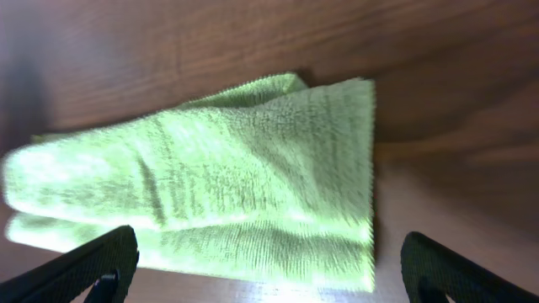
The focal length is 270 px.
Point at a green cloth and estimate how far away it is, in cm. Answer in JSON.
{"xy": [232, 175], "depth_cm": 16.0}
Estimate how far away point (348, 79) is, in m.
0.15
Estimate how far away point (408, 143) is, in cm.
13.7
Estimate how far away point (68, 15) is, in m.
0.27
